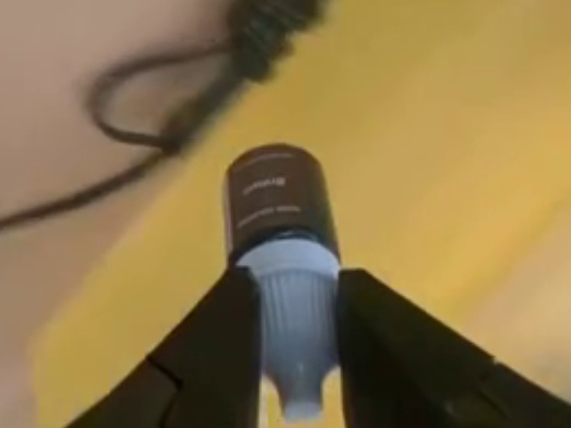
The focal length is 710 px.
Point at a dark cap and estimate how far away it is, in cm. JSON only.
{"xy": [277, 196], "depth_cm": 11.1}
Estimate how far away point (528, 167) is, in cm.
28.3
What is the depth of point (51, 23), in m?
0.18
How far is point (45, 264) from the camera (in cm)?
22.3
